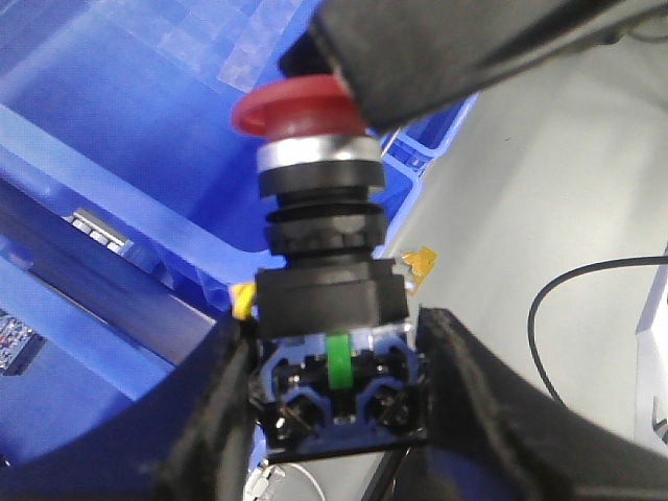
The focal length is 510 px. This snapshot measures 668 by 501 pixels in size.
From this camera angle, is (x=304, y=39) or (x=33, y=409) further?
(x=33, y=409)

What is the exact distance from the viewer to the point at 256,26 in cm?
45.5

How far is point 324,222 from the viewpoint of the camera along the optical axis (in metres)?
0.108

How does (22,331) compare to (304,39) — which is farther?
(22,331)

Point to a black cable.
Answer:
[532,317]

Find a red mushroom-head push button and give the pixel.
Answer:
(317, 187)

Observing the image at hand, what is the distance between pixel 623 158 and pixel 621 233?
22.4 centimetres

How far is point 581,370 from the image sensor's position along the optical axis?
3.862 ft

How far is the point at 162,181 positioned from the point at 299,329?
0.313m

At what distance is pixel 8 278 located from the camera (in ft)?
0.661

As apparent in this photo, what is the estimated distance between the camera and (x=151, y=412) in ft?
0.251

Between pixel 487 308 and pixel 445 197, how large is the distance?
0.294 metres

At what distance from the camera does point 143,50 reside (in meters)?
0.422

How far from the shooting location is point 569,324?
1.213 meters

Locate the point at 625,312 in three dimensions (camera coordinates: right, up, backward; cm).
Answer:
(69.7, -20.5, -123.7)

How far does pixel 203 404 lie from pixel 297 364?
0.104 ft

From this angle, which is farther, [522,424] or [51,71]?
[51,71]

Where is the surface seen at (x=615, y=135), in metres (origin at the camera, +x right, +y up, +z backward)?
(0.771, 0.253, -1.419)

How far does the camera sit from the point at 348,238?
0.360 feet
